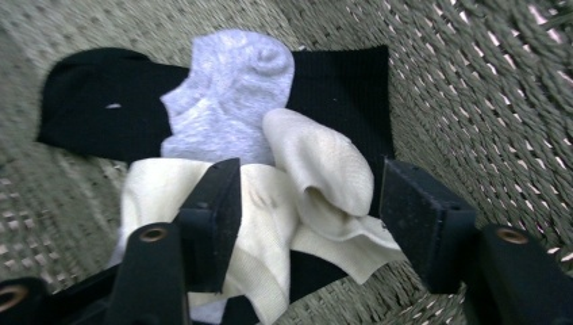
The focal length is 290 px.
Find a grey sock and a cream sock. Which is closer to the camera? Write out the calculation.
Grey sock: pixel (230, 102), depth ≈ 18.3 cm
Cream sock: pixel (325, 168), depth ≈ 15.4 cm
Compare the depths: 15.4 < 18.3
Closer: cream sock
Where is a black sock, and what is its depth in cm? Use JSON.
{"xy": [95, 107], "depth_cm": 18.9}
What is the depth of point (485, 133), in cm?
16.4
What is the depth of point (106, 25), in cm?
20.6
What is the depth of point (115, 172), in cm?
19.8
